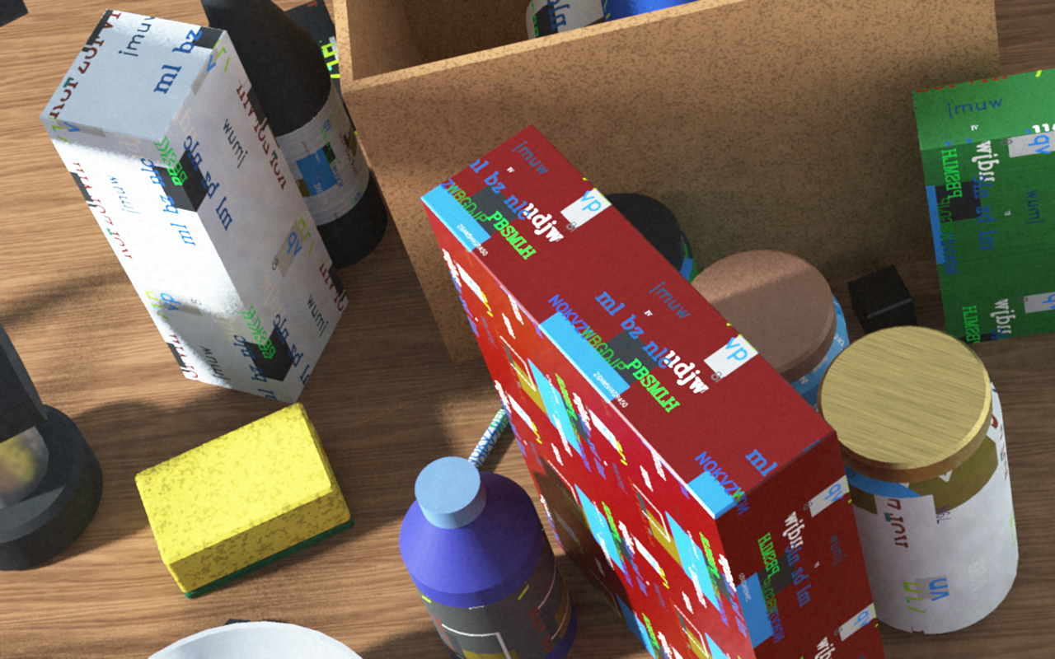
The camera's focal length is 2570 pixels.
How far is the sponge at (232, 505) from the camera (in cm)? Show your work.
Real size ≈ 9.5 cm
Edges: (156, 540), (330, 462)
Apparent size = √((330 - 156)² + (540 - 462)²) = 191 px
Depth = focal length · real size / apparent size = 2570 · 9.5 / 191 = 127.8 cm
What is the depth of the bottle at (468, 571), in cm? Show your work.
Real size ≈ 6.4 cm
Edges: (418, 592), (548, 540)
Apparent size = √((548 - 418)² + (592 - 540)²) = 140 px
Depth = focal length · real size / apparent size = 2570 · 6.4 / 140 = 117.5 cm
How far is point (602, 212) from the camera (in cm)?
102.6
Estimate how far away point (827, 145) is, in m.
1.247
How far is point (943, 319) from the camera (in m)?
1.305
